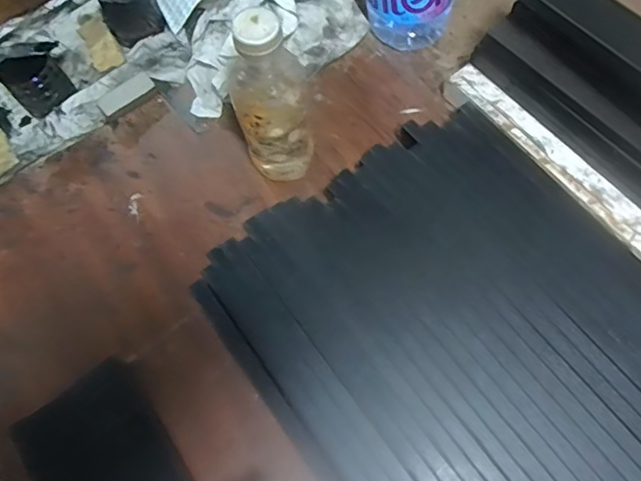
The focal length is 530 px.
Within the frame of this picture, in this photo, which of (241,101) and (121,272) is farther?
(121,272)

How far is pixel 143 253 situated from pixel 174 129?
0.158 m

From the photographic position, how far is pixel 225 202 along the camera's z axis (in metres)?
0.603

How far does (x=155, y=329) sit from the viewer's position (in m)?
0.558

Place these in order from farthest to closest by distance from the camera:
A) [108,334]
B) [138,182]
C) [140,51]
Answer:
[140,51] → [138,182] → [108,334]

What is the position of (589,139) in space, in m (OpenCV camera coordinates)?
(0.270, -0.101, 0.527)

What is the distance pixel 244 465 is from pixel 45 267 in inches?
12.15

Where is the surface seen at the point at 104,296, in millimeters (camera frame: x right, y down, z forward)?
(-233, 60, 582)

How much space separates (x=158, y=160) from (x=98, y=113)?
10.3cm

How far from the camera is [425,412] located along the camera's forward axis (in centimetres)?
48.1

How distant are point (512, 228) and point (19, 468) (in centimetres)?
51.2

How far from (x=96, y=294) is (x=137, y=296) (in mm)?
47

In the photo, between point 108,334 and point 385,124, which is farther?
point 385,124

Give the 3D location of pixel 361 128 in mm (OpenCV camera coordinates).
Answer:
(48, -133, 628)

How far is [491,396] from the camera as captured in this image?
0.471 meters

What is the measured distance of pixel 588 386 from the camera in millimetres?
465

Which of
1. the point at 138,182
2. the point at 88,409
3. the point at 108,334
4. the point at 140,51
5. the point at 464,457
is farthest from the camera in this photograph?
the point at 140,51

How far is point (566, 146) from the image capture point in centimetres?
54.8

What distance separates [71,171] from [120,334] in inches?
8.40

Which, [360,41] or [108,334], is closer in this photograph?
[108,334]

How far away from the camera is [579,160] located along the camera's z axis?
54.1 centimetres

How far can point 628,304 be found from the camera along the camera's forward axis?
0.487m

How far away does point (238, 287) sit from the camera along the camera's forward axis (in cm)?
52.2
